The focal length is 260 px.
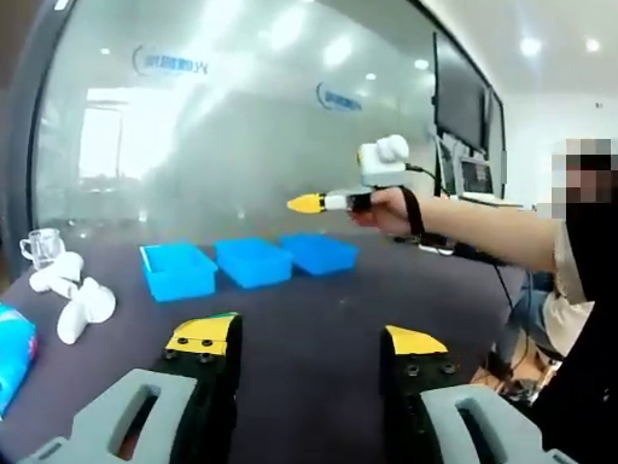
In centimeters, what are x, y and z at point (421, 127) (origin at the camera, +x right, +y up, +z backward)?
(65.7, 59.5, -129.4)

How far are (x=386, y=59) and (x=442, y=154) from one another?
0.613 meters

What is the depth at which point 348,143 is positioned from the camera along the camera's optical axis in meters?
0.981

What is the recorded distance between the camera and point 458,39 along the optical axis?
1.488 meters

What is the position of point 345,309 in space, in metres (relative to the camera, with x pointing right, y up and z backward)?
(0.059, -0.126, -0.397)

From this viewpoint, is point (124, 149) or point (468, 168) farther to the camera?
point (468, 168)

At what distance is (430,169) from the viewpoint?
1417mm

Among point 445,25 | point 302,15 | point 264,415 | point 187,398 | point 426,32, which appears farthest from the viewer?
point 445,25

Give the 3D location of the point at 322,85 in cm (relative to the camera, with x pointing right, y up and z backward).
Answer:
(5.1, 54.9, -85.0)

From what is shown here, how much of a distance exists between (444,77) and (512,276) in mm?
684

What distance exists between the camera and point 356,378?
0.239 meters

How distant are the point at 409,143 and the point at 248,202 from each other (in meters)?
0.945

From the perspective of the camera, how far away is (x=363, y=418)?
18.2 cm

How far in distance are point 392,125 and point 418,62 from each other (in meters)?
0.554

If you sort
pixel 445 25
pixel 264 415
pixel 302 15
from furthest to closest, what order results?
pixel 445 25, pixel 302 15, pixel 264 415

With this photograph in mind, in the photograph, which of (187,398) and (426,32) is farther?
(426,32)

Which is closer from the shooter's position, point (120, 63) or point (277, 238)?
point (120, 63)

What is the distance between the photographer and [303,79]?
79.6 centimetres

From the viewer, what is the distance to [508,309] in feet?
1.157

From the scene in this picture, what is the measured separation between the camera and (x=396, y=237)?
37.27 inches

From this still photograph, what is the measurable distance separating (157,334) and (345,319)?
0.880ft

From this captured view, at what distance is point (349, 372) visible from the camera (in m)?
0.250

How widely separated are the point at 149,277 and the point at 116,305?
3.10 inches
